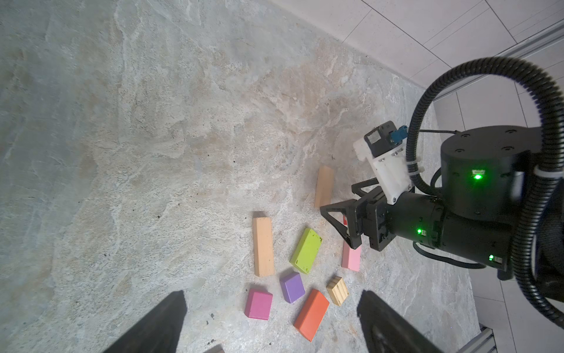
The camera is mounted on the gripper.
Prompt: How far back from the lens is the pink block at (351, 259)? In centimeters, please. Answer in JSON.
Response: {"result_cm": 35.4}

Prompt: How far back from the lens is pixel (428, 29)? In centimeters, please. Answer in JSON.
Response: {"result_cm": 48.9}

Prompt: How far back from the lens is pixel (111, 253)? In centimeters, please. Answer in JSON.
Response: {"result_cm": 20.9}

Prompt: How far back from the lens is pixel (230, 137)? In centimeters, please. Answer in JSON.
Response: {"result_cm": 29.8}

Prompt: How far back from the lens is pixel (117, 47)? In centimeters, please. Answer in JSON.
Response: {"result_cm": 24.7}

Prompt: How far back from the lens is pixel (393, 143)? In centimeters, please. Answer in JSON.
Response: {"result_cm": 26.2}

